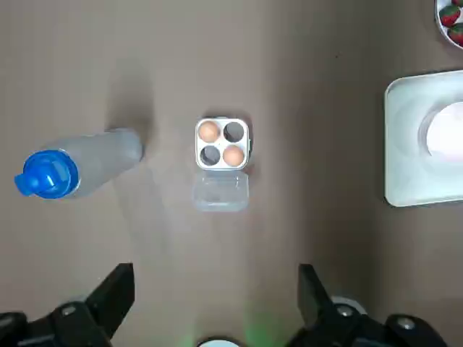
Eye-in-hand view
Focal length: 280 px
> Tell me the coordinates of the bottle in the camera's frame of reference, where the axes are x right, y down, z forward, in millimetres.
[-208, -14, 359]
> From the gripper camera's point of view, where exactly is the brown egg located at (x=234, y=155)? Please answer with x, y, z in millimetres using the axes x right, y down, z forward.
[2, -42, 543]
